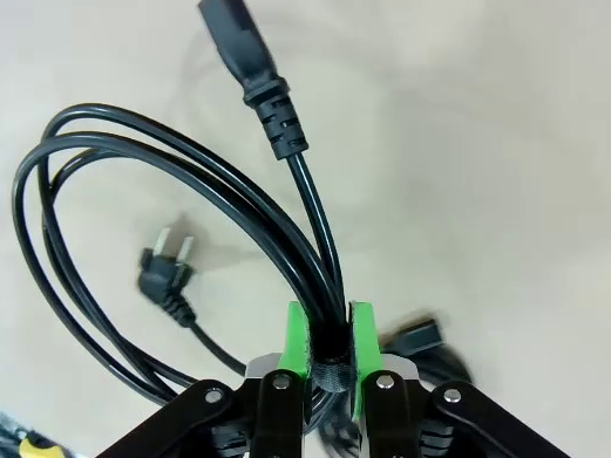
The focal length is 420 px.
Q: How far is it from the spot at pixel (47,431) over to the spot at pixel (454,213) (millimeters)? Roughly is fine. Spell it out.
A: Four hundred seventy-six millimetres.
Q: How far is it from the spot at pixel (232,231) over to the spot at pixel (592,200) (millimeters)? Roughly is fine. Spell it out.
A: Two hundred thirty-nine millimetres.
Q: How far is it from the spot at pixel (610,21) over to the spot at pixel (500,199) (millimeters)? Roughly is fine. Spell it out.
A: One hundred forty-two millimetres.
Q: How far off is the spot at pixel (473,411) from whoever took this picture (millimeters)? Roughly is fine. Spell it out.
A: Ninety-one millimetres.
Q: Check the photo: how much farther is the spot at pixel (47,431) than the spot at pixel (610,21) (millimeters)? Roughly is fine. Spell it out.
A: One hundred ninety millimetres.
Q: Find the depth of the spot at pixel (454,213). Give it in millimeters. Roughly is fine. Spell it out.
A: Two hundred fifty-one millimetres.
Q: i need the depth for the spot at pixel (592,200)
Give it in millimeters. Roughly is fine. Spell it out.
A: Two hundred thirty-five millimetres.
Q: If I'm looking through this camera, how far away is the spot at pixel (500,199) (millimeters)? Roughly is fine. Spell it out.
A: Two hundred forty-four millimetres.
